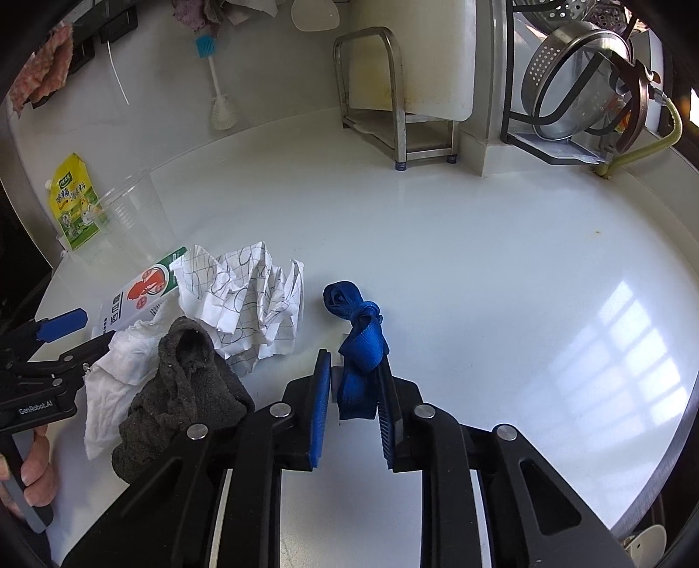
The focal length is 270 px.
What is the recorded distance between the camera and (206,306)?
0.096 meters

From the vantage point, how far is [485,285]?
16.3 centimetres

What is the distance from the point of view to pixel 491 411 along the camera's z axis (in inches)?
4.49

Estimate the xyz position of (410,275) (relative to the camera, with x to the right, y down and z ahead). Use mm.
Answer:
(39, -15, 175)

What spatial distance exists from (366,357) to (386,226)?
0.133m

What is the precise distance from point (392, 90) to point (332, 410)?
27.4 cm

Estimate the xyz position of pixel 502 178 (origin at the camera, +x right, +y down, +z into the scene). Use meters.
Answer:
(0.175, -0.139, 0.253)

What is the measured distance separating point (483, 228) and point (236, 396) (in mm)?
212

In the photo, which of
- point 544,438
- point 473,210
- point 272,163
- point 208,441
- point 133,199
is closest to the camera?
point 208,441

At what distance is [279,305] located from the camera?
0.385ft

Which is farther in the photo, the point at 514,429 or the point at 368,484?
the point at 368,484

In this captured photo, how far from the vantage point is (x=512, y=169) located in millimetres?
254

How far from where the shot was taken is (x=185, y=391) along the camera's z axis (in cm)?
8.5

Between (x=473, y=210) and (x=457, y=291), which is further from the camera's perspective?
(x=473, y=210)

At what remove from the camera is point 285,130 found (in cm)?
38.3

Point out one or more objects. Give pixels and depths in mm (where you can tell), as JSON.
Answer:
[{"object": "knotted blue ribbon", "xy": [361, 345], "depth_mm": 108}, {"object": "tissue", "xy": [114, 385]}, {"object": "checked paper", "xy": [245, 297], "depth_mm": 113}, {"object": "rag", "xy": [188, 389], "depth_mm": 86}, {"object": "steel colander", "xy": [548, 64]}, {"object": "carton", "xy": [140, 293], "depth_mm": 158}]

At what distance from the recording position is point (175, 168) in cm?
35.5

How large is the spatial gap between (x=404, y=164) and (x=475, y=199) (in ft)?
0.292
